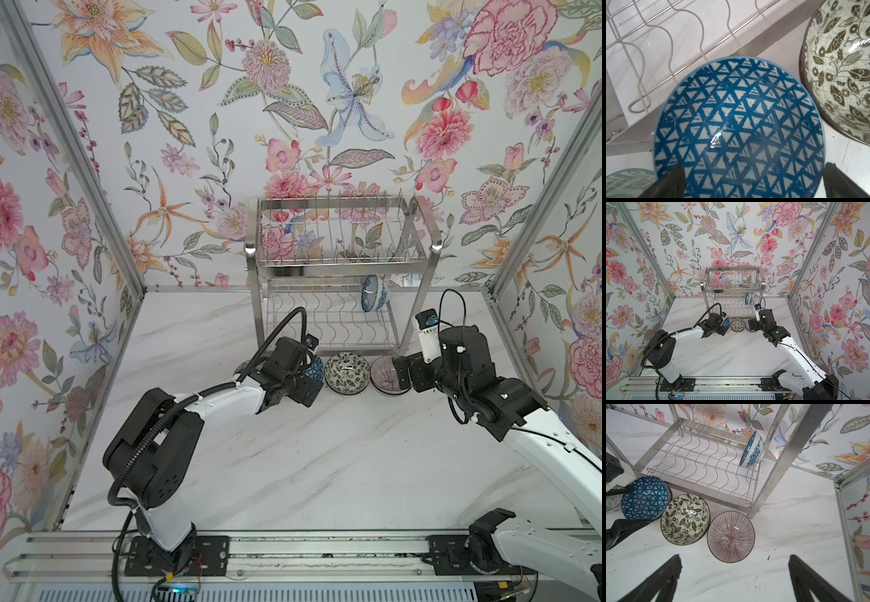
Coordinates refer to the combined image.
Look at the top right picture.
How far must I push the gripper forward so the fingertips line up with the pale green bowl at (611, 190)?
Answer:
around 0.016 metres
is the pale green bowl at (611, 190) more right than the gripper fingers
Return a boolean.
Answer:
false
